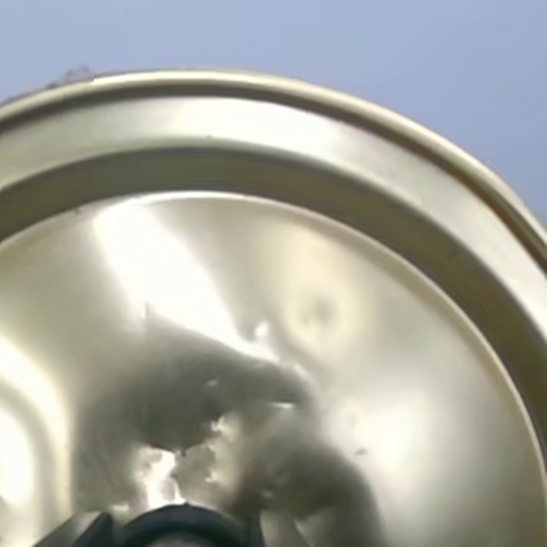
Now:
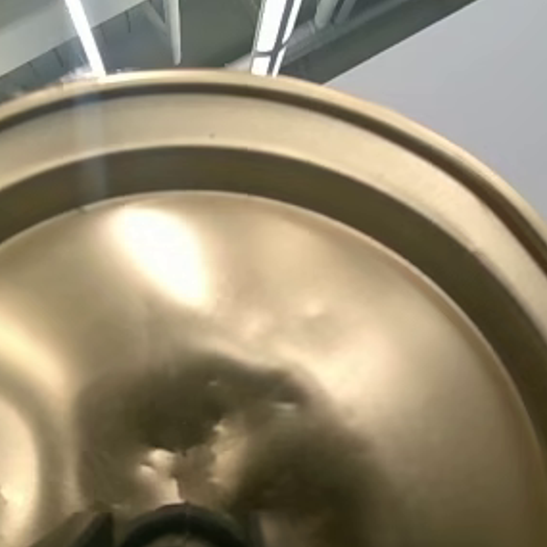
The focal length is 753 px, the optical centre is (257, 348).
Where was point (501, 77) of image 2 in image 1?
out of view
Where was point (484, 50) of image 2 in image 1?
out of view
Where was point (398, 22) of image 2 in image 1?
out of view
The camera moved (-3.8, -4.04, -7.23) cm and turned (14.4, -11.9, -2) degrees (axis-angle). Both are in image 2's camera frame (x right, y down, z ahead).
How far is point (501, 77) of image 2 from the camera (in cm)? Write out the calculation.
Same point in image 1: out of view, so can't triangulate
Depth by eye ≈ 51.9 cm
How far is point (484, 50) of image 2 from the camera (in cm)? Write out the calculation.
Same point in image 1: out of view, so can't triangulate
Depth by eye ≈ 52.4 cm
